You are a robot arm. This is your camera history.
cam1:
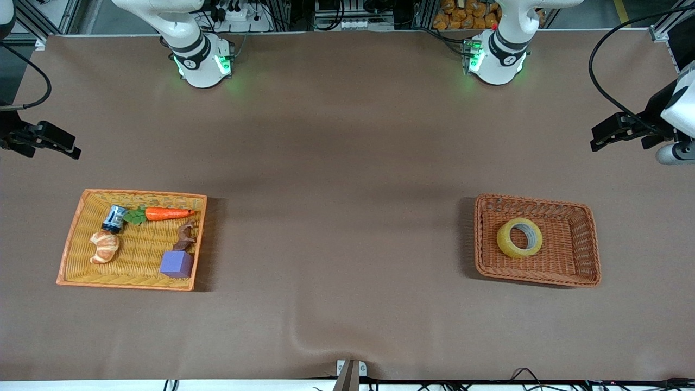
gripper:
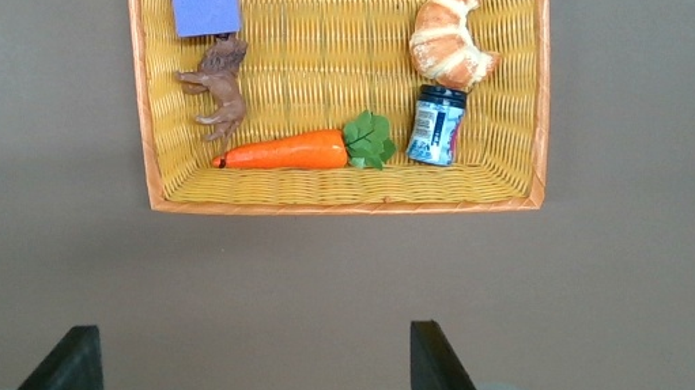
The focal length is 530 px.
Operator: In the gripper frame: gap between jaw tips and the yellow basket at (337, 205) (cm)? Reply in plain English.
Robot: 36.3 cm in a straight line.
